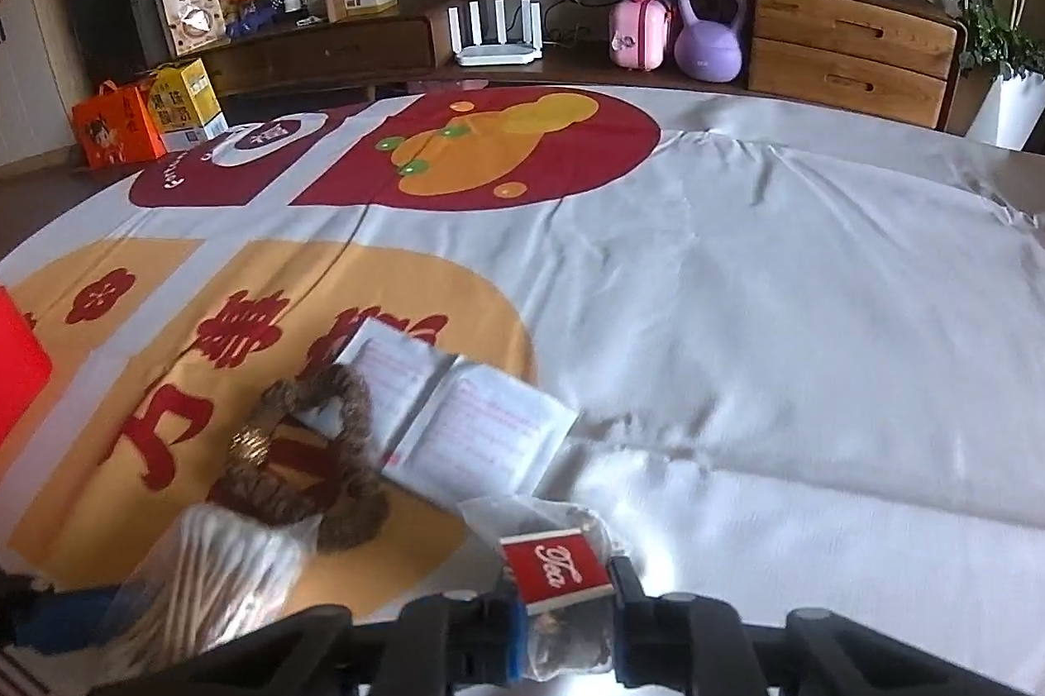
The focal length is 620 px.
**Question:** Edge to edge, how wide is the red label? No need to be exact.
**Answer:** 19 millimeters

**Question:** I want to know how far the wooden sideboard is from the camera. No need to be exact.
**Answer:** 1181 millimeters

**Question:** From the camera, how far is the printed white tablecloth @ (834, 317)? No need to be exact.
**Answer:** 258 millimeters

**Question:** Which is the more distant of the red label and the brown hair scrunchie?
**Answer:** the brown hair scrunchie

